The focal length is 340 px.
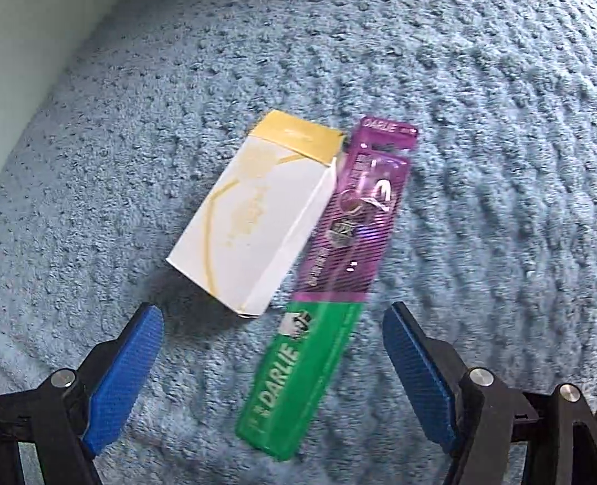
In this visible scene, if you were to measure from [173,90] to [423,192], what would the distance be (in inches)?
9.34

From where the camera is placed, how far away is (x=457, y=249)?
19.2 cm

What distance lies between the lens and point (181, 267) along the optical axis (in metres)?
0.192

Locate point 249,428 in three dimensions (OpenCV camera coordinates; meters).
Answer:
(-0.029, 0.118, 0.191)

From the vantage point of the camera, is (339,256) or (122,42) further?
(122,42)

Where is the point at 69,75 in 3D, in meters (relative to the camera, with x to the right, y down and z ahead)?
(-0.314, -0.230, 0.353)

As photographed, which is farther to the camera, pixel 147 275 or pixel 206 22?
pixel 206 22

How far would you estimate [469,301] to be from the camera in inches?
7.17

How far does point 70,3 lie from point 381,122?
0.472m

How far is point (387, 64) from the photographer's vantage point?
0.776 feet

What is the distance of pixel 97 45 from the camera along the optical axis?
354 millimetres

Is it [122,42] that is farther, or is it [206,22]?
[122,42]

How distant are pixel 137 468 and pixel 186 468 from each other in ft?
0.152

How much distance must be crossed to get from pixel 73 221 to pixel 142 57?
0.197 metres

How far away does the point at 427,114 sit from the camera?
0.218 m

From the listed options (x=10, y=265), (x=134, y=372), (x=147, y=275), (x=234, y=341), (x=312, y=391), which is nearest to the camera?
(x=134, y=372)

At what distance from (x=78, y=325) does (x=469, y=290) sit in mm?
296

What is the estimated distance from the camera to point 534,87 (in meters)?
0.201

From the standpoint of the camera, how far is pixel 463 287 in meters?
0.185

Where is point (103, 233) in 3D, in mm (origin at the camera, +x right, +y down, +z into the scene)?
(-165, -6, 258)

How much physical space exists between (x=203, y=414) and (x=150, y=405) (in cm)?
4.4

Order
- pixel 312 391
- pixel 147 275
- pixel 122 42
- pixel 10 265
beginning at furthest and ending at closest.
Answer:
pixel 122 42 > pixel 10 265 > pixel 147 275 > pixel 312 391

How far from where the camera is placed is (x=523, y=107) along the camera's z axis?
0.200 meters
